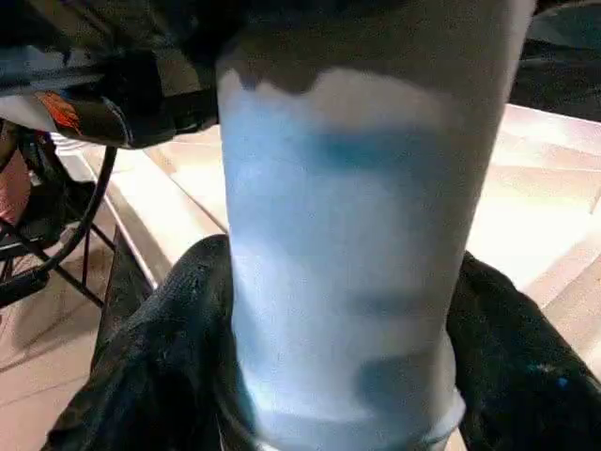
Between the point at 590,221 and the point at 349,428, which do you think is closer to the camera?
the point at 349,428

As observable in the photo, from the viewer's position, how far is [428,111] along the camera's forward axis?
5.2 centimetres

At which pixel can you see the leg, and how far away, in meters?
(348, 234), 0.059 meters

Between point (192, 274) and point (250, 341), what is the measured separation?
0.02 meters

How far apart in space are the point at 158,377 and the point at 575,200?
1.113ft

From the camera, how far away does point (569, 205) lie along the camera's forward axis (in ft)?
0.95

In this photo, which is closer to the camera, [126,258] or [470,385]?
[470,385]

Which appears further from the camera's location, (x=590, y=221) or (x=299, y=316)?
(x=590, y=221)

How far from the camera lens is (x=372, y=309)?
2.53 inches

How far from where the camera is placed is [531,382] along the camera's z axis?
2.37 inches

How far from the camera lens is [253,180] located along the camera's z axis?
0.202 ft

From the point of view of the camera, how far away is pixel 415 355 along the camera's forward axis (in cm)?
6.9

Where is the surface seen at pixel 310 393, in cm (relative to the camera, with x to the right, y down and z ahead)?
(0.2, 3.1, 7.0)

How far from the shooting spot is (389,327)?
0.07 metres

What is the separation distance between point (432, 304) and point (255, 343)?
0.112 ft

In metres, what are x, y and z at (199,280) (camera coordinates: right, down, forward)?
(-0.022, 0.011, 0.079)

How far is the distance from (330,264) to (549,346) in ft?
0.14

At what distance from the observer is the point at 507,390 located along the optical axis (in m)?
0.06
